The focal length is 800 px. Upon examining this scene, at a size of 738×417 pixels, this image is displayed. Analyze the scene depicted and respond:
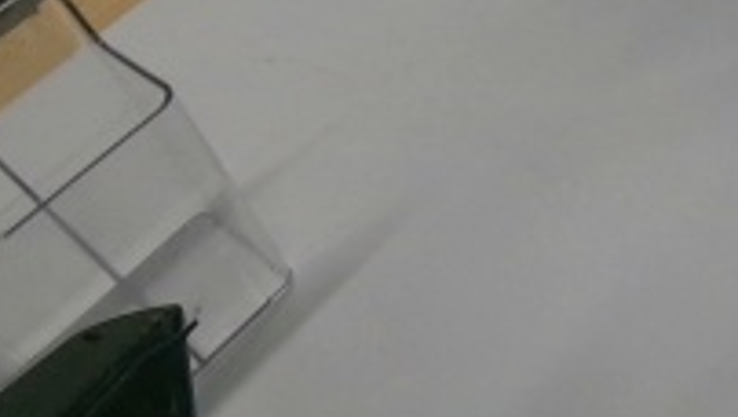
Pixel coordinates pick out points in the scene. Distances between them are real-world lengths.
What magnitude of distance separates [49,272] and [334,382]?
0.087 meters

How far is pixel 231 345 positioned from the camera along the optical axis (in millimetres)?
268

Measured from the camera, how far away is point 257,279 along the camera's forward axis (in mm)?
266

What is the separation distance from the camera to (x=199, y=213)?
23.8 centimetres

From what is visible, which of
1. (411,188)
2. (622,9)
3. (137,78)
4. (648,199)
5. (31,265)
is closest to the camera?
(31,265)

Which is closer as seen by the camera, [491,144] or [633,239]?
[633,239]

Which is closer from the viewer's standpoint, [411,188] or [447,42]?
[411,188]

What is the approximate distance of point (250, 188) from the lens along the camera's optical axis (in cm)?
31.2

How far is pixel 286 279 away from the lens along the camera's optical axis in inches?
10.92

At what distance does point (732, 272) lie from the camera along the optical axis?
0.227 m

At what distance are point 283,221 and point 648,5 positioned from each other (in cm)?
16.5

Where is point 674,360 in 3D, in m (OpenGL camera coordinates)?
(0.087, -0.043, -0.215)

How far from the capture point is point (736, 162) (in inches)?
9.88

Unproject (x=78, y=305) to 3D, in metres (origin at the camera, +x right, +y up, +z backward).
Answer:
(-0.077, -0.027, -0.222)

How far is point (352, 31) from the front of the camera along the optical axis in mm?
355

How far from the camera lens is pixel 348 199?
0.293 meters

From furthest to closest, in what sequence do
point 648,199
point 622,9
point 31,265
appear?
1. point 622,9
2. point 648,199
3. point 31,265

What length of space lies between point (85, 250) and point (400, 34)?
176mm

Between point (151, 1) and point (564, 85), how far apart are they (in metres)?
0.220

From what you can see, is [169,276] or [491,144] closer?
[169,276]

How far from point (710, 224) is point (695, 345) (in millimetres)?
44

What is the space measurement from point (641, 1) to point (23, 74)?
221 mm

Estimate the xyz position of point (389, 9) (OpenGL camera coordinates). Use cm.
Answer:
(1.0, 8.6, -35.7)
